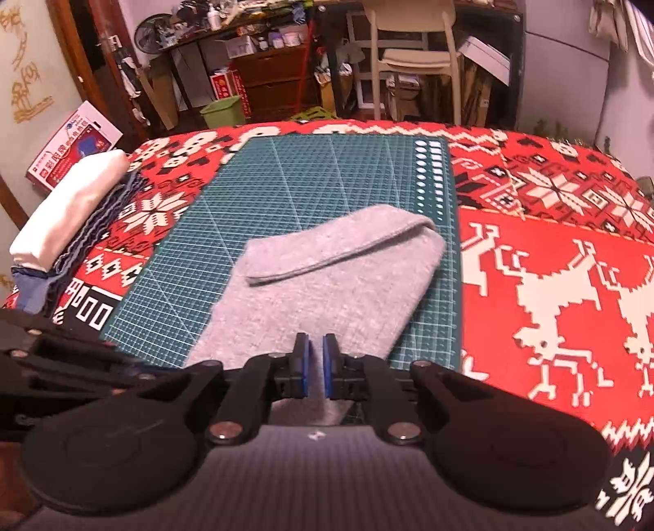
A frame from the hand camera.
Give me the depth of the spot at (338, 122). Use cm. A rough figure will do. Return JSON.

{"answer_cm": 44}

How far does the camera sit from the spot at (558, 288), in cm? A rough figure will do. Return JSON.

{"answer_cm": 19}

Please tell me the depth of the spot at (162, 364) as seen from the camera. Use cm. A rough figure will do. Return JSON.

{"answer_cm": 21}

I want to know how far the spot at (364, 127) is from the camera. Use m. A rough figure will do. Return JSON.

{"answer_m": 0.41}

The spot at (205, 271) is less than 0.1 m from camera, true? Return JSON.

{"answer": false}

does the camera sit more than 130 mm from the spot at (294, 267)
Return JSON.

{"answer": true}

